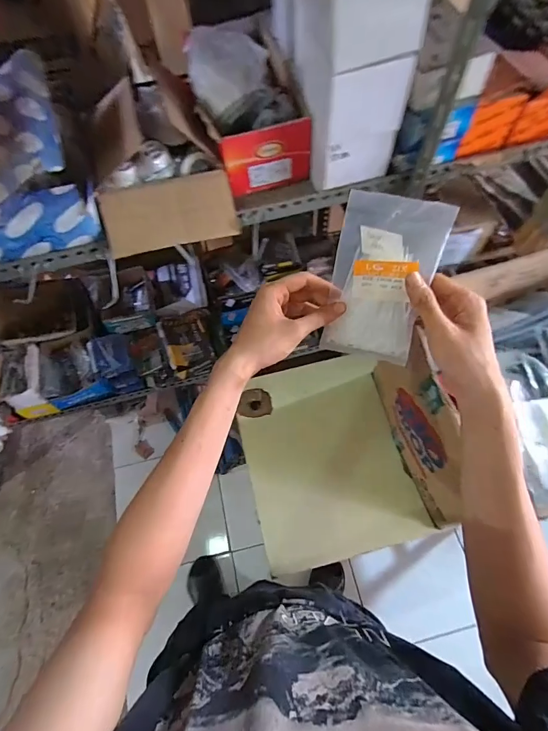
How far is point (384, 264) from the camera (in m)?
0.37
